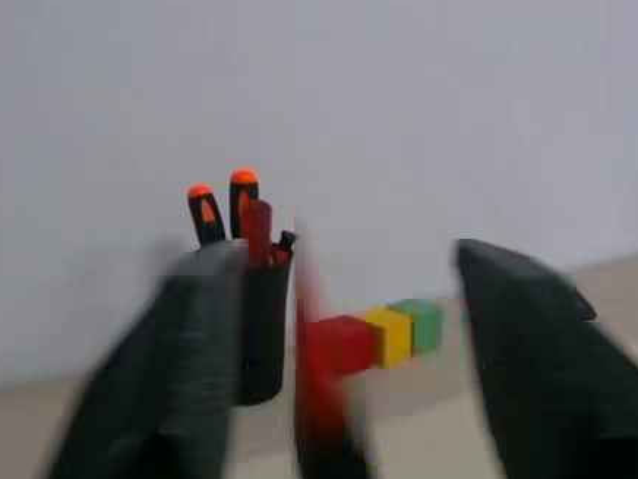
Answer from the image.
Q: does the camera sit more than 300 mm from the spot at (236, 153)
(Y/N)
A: Y
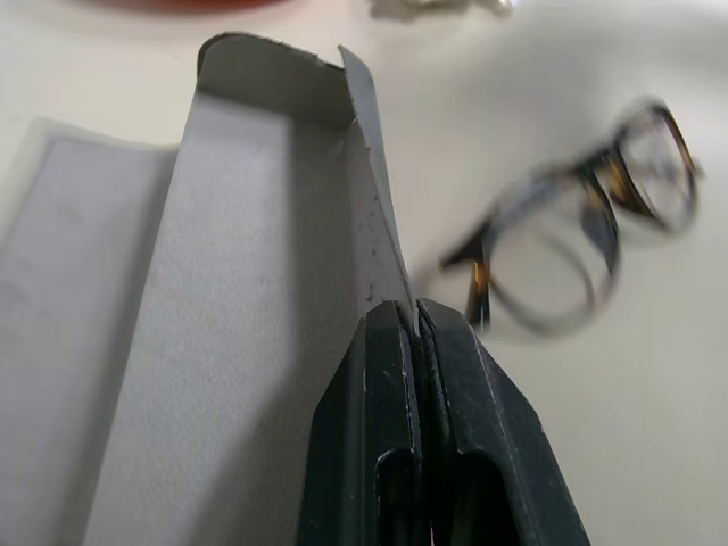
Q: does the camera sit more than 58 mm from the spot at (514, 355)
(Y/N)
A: Y
